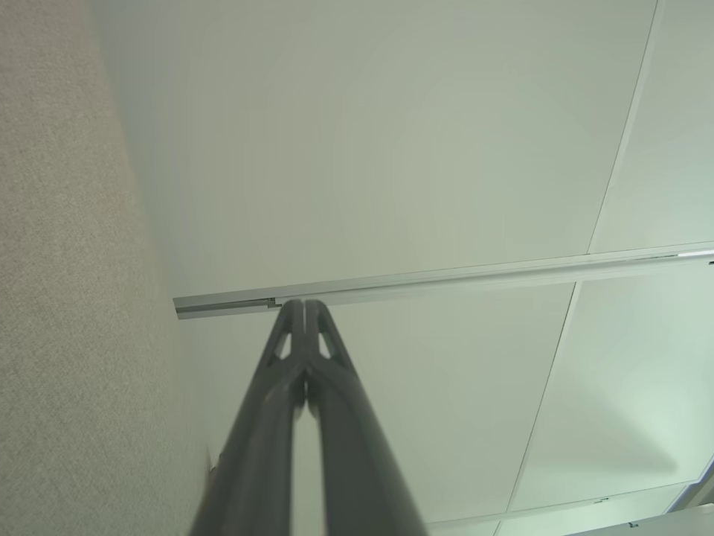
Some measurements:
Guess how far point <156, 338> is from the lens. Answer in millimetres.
353 mm

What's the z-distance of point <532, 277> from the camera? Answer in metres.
0.58 m

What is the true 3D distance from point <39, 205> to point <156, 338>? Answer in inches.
8 in

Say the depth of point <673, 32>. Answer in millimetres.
471 mm

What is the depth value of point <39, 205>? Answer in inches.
8 in

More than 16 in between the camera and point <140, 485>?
No

